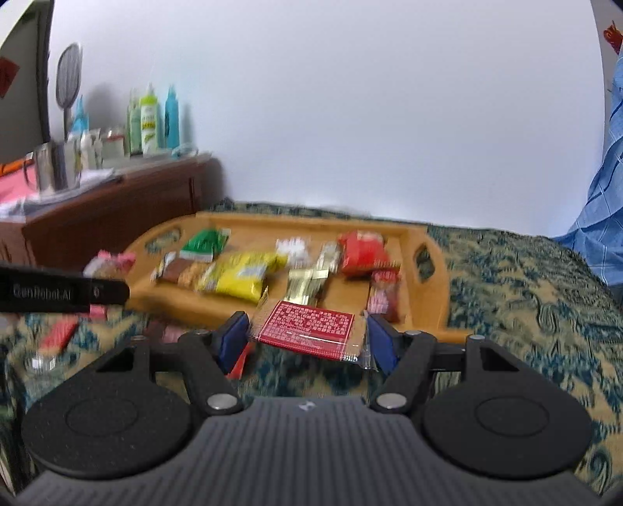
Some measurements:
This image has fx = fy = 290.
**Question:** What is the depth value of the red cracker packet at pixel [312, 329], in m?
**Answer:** Depth: 0.137 m.

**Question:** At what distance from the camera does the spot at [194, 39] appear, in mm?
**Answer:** Around 600 mm.

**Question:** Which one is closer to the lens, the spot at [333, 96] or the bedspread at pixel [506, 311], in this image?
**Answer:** The bedspread at pixel [506, 311] is in front.

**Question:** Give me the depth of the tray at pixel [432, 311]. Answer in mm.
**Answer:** Estimated at 218 mm.

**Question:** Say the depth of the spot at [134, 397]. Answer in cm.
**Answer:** 5.1 cm.

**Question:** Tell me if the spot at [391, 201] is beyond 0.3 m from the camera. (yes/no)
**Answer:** yes

